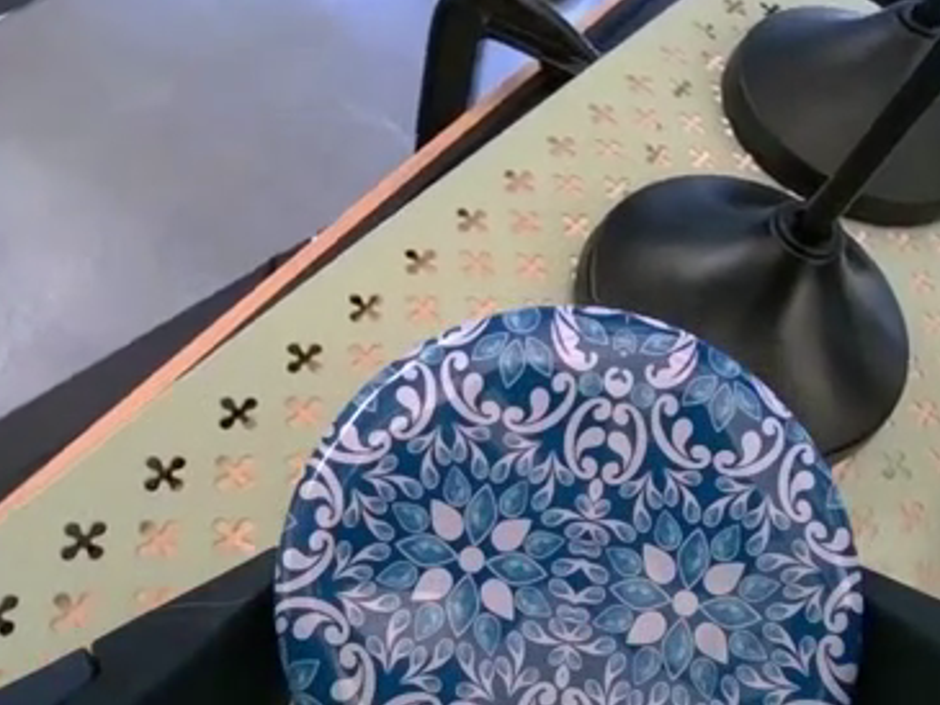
camera depth of the round blue-patterned tin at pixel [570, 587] (cm): 8.3
